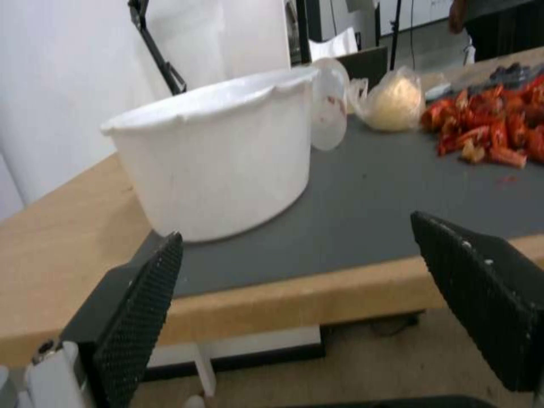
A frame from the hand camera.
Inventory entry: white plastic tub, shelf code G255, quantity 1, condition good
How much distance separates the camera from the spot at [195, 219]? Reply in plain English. The depth of the spot at [195, 219] is 24.8 centimetres.
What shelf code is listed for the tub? G255
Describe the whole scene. Two dark, textured gripper fingers reach toward a wooden table with a dark grey mat on it. A big white tub sits on the table, with a clear plastic bag of something pale behind it and a pile of red pieces off to the right. The background has a white wall and some dark equipment.
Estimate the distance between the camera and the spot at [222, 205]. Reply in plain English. From where the picture was taken, the spot at [222, 205] is about 24.1 centimetres away.
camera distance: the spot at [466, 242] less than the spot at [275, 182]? yep
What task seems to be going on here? A robot gripper seems to be working at a table with food items, perhaps to sort or move them.
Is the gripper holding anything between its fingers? No, it's empty.
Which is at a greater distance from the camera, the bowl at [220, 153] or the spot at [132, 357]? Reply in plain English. Of the pair the bowl at [220, 153] and the spot at [132, 357], the one farther out is the bowl at [220, 153].
